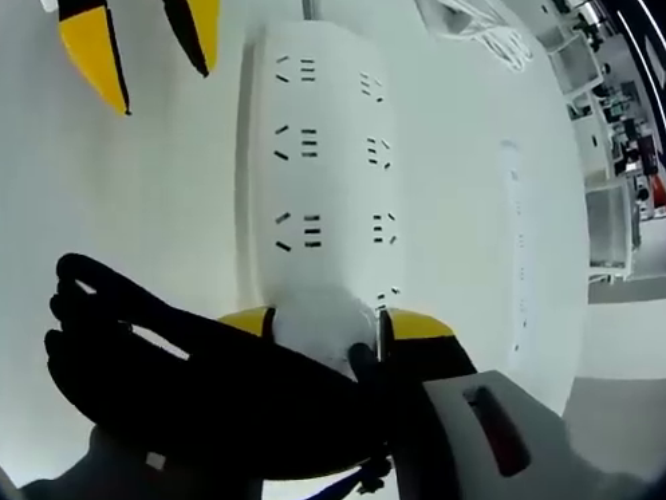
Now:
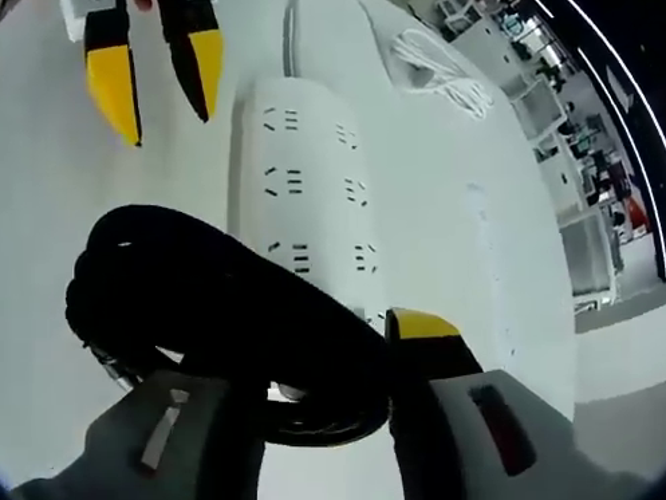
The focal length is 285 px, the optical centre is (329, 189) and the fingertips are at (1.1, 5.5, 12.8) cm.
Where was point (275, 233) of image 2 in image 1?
[284, 203]
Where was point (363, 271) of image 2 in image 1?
[381, 243]
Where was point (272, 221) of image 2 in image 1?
[282, 189]
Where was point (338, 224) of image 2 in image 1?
[356, 191]
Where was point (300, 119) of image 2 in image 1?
[318, 69]
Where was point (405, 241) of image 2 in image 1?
[429, 206]
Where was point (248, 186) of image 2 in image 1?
[256, 149]
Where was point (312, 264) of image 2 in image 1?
[324, 238]
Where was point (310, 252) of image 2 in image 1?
[322, 224]
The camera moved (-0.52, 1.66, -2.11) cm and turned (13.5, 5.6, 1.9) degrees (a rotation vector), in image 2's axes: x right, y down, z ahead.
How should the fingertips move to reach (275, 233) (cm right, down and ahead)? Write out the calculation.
In image 1: (284, 203)
Lens distortion: small
Without the rotation = (284, 203) rotated by (-13.5, -5.6, -1.9) degrees = (254, 276)
Shift in y = 276 − 233 = 43 px
Pixels from centre = 276 − 189 = 87 px
Depth = (focal length × move down − pixels from centre × move ahead) / shift = (285 × 1.66 − 87 × (-2.11)) / 43 = (473.1 − (-183.57)) / 43 = 656.67 / 43 = 15.3 cm
Right of the camera = (x − centre x) × depth / focal length = (275 − 329) × 15.3 / 285 = -2.9 cm
Down from the camera = (y − centre y) × depth / focal length = (233 − 189) × 15.3 / 285 = 2.4 cm
Offset = (right, down, depth) − fingertips = (-2.9, 2.4, 15.3) − (1.1, 5.5, 12.8) = (-4.0, -3.1, 2.5) cm
Between the fingers? no
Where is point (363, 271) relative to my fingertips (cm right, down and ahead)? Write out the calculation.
In image 1: (381, 243)
Lens distortion: small
Without the rotation = (381, 243) rotated by (-13.5, -5.6, -1.9) degrees = (358, 315)
Shift in y = 315 − 271 = 44 px
Pixels from centre = 315 − 189 = 126 px
Depth = (focal length × move down − pixels from centre × move ahead) / shift = (285 × 1.66 − 126 × (-2.11)) / 44 = (473.1 − (-265.86)) / 44 = 738.96 / 44 = 16.8 cm
Right of the camera ≈ 2.1 cm
Down from the camera ≈ 5.0 cm
Offset = (right, down, depth) − fingertips = (2.1, 5.0, 16.8) − (1.1, 5.5, 12.8) = (1.0, -0.5, 4.0) cm
Between the fingers? no
